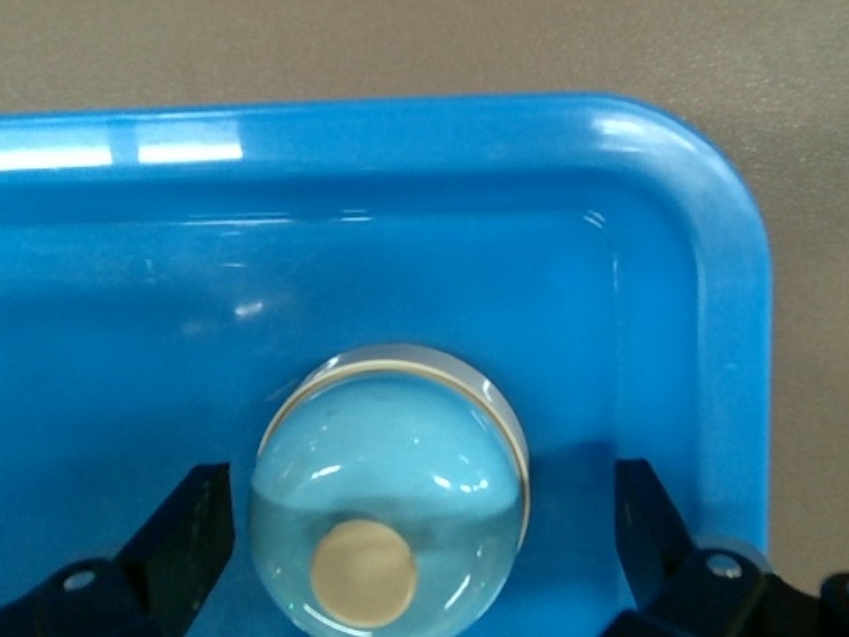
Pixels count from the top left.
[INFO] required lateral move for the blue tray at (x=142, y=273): Left.
